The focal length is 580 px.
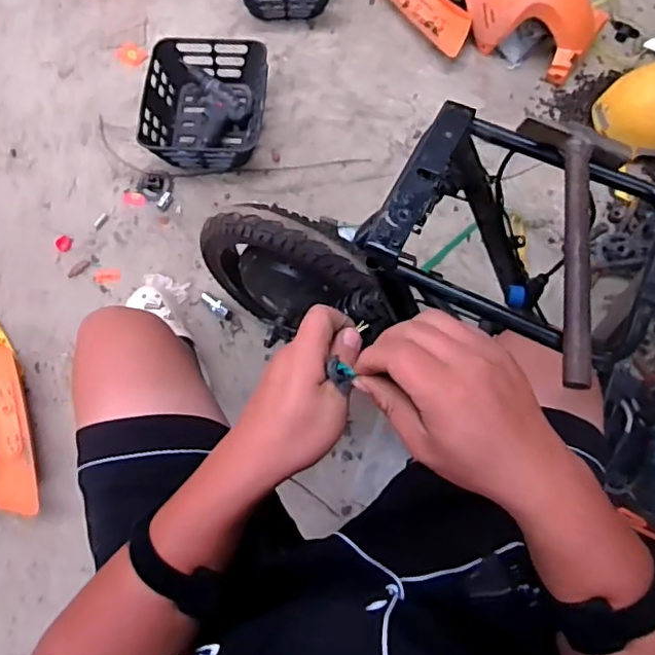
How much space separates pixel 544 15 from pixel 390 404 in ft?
4.747

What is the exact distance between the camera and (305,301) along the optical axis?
98.0 cm

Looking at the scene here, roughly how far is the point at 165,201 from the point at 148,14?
68.1cm

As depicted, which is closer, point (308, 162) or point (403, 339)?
point (403, 339)

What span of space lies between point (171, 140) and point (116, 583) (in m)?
1.219

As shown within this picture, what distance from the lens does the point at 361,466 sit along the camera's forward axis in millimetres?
1146

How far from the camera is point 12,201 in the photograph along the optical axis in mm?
1344

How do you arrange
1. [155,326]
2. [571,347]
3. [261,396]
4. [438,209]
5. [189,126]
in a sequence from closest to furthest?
[261,396] < [571,347] < [155,326] < [438,209] < [189,126]

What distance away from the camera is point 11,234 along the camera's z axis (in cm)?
131.1

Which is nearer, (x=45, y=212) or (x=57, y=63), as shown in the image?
(x=45, y=212)

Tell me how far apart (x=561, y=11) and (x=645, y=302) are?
121.3 centimetres

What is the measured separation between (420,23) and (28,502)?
154.4cm

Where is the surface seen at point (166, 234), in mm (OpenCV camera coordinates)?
(-379, -217, 1329)

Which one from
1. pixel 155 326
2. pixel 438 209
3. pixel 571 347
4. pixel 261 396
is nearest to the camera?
pixel 261 396

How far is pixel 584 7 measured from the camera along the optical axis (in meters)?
1.463

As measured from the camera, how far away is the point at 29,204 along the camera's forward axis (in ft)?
4.407

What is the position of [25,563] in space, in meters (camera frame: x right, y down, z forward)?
(-0.554, 0.431, 1.052)

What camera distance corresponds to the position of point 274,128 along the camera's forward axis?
1456 millimetres

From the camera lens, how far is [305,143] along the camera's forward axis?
1448 millimetres

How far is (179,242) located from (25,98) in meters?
0.656

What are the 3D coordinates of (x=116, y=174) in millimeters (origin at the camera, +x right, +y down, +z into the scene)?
(-523, -380, 1396)

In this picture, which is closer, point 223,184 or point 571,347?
point 571,347

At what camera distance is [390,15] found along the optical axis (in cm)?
163.6
